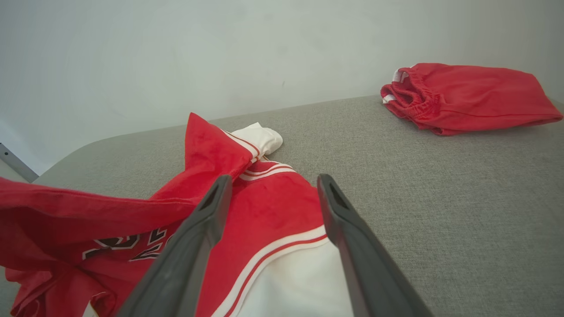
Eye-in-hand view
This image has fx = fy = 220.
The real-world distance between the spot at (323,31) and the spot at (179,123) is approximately 47 centimetres.
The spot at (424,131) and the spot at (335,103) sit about 16 centimetres from each other.
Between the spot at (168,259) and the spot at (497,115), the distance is 32 centimetres.
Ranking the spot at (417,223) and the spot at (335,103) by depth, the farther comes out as the spot at (335,103).
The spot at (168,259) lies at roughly 6 centimetres from the camera.
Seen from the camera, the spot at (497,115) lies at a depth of 22 centimetres.
